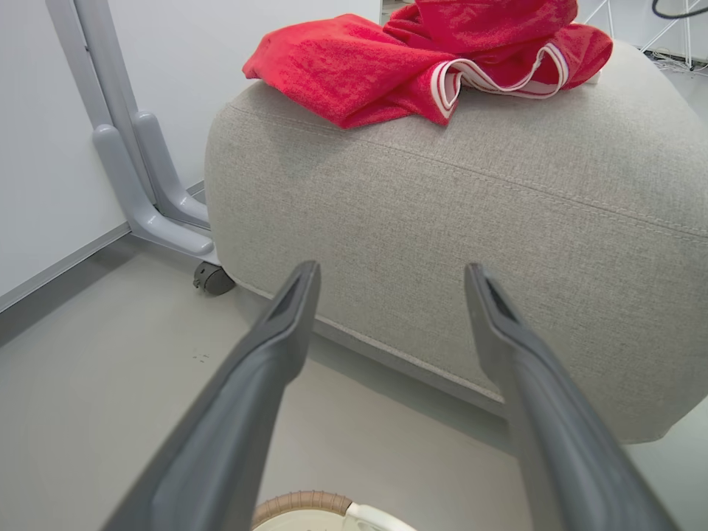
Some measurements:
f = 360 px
In camera coordinates, the spot at pixel <443, 289> has a depth of 0.311 m.
Checking the spot at pixel <520, 363> against the spot at pixel <15, 351>, the one with less depth is the spot at pixel <520, 363>.
Measured from the camera, the spot at pixel <422, 156> is 0.292 m away.
